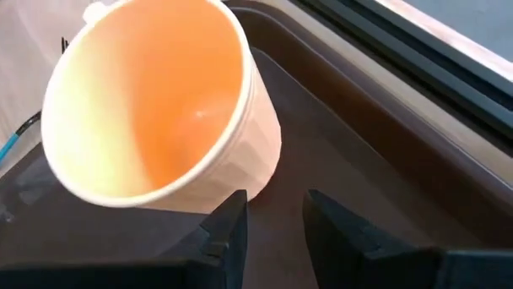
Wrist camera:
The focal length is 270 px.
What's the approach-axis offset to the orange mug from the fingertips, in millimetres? 60 mm
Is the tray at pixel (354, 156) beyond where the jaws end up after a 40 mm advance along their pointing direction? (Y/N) Y
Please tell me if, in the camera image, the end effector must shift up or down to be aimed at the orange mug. up
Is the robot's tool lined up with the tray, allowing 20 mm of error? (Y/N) N
